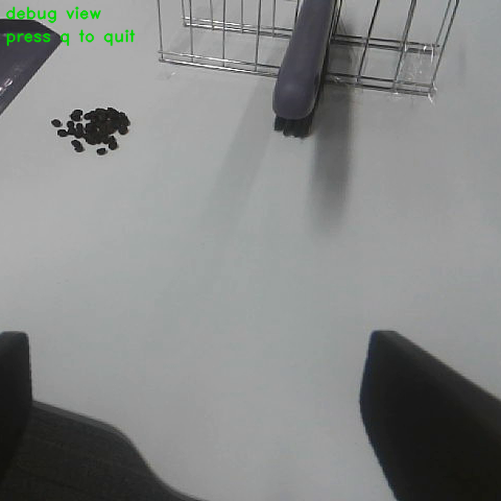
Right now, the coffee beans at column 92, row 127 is 439 mm from the gripper tips.
